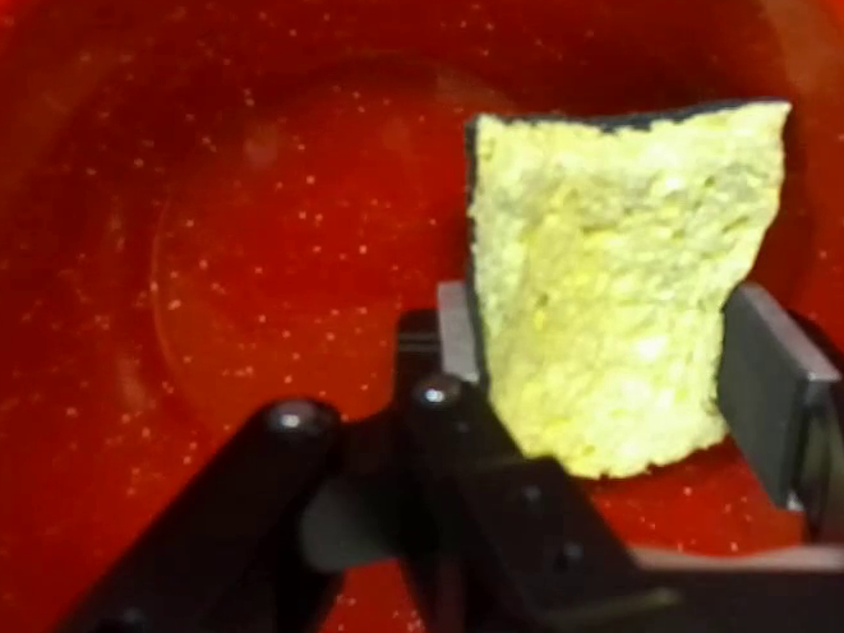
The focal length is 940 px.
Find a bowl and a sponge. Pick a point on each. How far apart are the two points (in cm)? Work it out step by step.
Bowl: at (268, 213), depth ≈ 18.1 cm
Sponge: at (625, 263), depth ≈ 15.6 cm
Offset across the image ≈ 6.4 cm
Depth offset = 18.1 − 15.6 = 2.5 cm
Total distance = √(offset across the image² + depth offset²) = √(6.4² + 2.5²) = 6.9 cm
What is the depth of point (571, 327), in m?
0.159
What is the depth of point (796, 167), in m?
0.168
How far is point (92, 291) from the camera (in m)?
0.171
